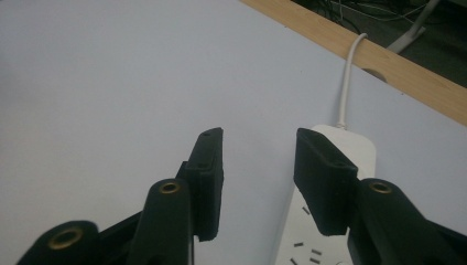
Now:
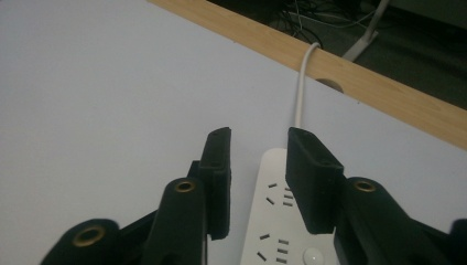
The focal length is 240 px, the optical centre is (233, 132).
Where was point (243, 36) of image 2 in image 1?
[293, 22]
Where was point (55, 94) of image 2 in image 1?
[125, 62]
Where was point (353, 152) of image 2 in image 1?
[391, 139]
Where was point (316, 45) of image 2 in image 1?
[364, 36]
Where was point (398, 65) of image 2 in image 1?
[443, 65]
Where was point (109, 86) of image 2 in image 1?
[171, 59]
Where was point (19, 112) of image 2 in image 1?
[97, 75]
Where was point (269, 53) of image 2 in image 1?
[317, 40]
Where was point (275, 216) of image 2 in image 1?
hidden
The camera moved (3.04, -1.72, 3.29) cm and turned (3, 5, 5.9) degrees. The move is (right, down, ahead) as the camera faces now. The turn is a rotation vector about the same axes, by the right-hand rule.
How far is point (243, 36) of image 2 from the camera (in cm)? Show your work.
Same point in image 1: (293, 22)
Lens distortion: small
Corrected for the turn = (293, 22) rotated by (-3, -5, -5.9) degrees = (260, 34)
Parallax in x = 260 − 243 = 17 px
Pixels from centre = 260 − 233 = 27 px
Depth = (focal length × move right − pixels from centre × move ahead) ÷ parallax = (240 × 3.04 − 27 × 3.29) ÷ 17 = (729.6 − 88.83) ÷ 17 = 640.77 ÷ 17 = 37.7 cm
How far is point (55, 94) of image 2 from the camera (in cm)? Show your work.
Same point in image 1: (125, 62)
Lens distortion: small
Corrected for the turn = (125, 62) rotated by (-3, -5, -5.9) degrees = (94, 85)
Parallax in x = 94 − 55 = 39 px
Pixels from centre = 94 − 233 = -139 px
Depth = (focal length × move right − pixels from centre × move ahead) ÷ parallax = (240 × 3.04 − (-139) × 3.29) ÷ 39 = (729.6 − (-457.31)) ÷ 39 = 1186.91 ÷ 39 = 30.4 cm
